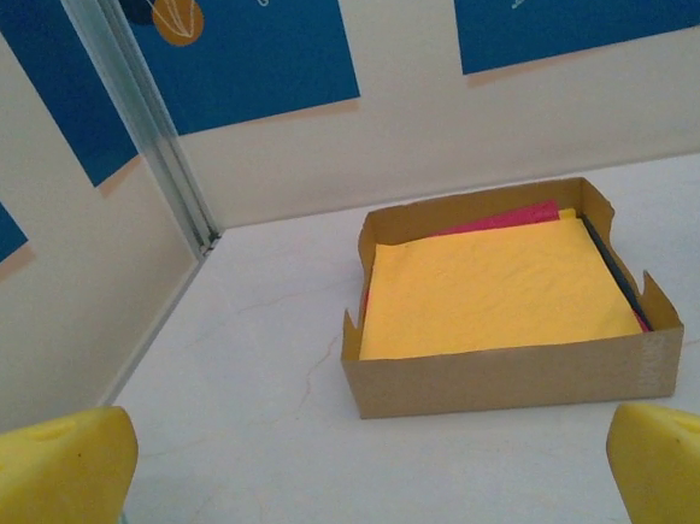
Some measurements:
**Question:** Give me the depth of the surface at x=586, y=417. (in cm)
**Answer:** It's about 29.4 centimeters away.

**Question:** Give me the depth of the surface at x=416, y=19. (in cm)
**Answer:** It's about 51.8 centimeters away.

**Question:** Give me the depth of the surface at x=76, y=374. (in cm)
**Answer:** It's about 46.8 centimeters away.

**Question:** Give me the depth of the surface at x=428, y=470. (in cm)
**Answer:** It's about 29.3 centimeters away.

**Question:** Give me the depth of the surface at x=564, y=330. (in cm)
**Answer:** It's about 34.0 centimeters away.

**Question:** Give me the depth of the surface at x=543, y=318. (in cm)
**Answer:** It's about 35.6 centimeters away.

